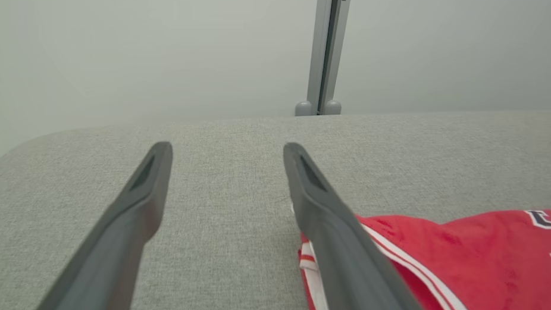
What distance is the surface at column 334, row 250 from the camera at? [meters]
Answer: 0.071 meters
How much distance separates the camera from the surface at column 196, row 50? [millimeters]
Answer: 621 millimeters
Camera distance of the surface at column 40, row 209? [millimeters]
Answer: 252 millimeters
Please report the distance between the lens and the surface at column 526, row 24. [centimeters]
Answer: 65.9 centimeters
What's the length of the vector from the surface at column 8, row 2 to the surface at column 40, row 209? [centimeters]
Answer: 56.7 centimeters
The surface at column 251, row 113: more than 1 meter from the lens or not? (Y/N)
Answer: N
